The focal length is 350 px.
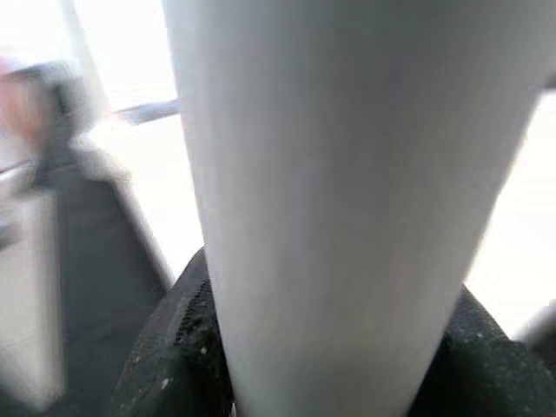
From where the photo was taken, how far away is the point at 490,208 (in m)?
0.050

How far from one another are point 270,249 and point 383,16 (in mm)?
32

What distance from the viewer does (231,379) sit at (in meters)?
0.061

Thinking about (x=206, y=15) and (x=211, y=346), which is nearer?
(x=206, y=15)

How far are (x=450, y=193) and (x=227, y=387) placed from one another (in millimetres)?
49

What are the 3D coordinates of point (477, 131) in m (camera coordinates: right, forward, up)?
(0.023, 0.041, 0.009)

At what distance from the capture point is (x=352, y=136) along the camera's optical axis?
0.040 metres

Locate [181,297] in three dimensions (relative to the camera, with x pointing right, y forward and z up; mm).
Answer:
(-18, 65, -17)

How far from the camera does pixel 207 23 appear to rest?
39 mm

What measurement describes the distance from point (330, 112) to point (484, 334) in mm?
49

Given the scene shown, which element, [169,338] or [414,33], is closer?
[414,33]

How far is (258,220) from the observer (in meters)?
0.048

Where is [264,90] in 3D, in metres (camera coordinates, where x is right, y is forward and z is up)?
(-0.002, 0.040, 0.013)

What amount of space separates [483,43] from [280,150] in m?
0.024

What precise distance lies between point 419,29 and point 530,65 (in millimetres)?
15

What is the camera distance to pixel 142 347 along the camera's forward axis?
0.191 feet

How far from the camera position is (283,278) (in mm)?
52

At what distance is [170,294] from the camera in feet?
0.219

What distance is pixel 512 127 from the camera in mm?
43

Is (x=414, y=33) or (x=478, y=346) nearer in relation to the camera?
(x=414, y=33)
